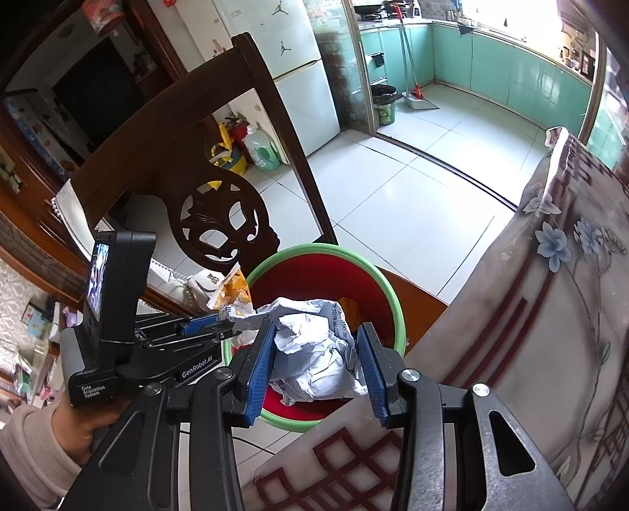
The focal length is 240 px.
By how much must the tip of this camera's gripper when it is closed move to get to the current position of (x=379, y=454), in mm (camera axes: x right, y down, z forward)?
(50, 111, 13)

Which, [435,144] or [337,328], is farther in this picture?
[435,144]

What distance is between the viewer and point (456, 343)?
0.170 metres

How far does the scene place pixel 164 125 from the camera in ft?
0.816

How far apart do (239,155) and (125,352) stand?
1.708 m

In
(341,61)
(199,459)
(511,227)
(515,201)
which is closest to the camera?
(199,459)

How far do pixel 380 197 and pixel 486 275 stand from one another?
3.603 ft

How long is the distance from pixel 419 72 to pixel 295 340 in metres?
2.565

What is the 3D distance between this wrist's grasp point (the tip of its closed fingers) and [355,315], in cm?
29.4

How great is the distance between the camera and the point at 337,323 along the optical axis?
12.9 centimetres

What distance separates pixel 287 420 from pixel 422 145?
163.7 cm

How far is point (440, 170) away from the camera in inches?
47.27

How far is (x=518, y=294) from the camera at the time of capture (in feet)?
0.548

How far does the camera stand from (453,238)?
993 millimetres

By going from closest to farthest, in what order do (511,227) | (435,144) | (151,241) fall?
1. (151,241)
2. (511,227)
3. (435,144)

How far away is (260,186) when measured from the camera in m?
1.508

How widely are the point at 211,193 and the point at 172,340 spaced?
0.268m

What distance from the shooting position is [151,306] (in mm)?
333

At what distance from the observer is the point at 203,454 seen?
41mm

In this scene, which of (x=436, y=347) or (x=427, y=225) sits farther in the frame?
(x=427, y=225)

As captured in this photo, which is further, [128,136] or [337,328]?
[128,136]

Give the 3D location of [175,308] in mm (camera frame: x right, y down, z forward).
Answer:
(-246, 75, 374)

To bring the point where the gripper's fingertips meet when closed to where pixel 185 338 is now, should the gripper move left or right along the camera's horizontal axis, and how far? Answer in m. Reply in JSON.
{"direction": "left", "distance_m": 0.100}

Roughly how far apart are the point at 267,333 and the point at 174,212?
1.033 feet

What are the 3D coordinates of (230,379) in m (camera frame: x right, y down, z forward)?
(-0.028, 0.038, 0.072)

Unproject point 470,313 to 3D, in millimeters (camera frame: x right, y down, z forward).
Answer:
(138, 43, 180)

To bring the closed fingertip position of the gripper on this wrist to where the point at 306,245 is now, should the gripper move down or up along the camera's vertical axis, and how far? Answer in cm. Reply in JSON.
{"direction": "up", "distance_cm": 6.4}
